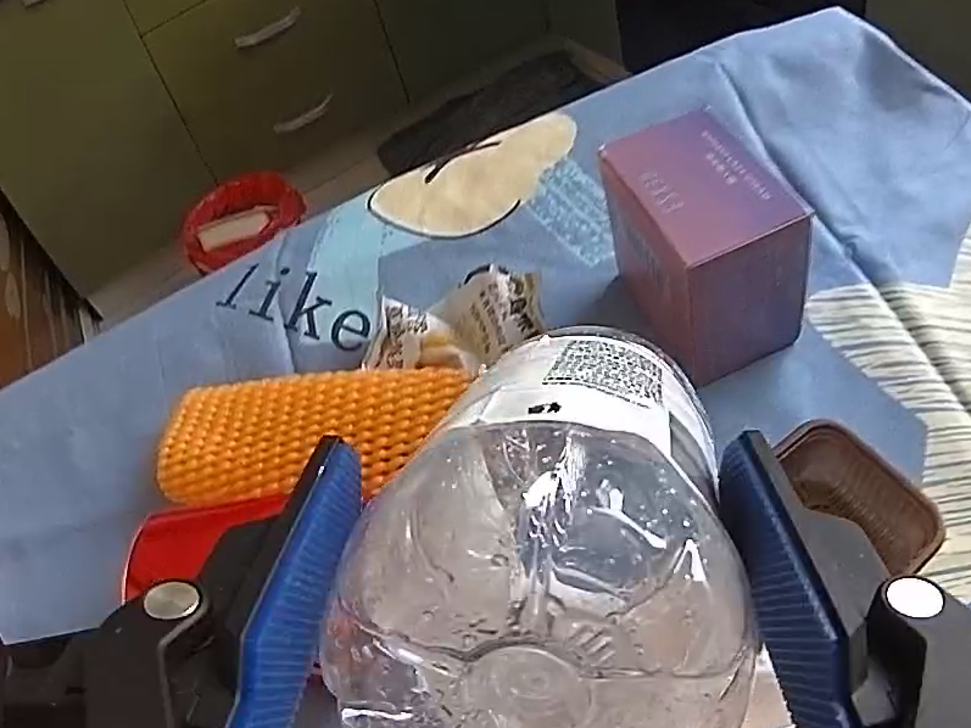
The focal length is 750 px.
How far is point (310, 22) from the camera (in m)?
1.403
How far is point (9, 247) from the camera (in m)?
1.177
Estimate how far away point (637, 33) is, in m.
1.476
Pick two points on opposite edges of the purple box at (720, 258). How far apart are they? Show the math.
Real size ≈ 10.7 cm
Edges: (654, 125), (769, 355)
Size in pixels = sqrt((769 - 654)^2 + (355 - 125)^2) = 257 px
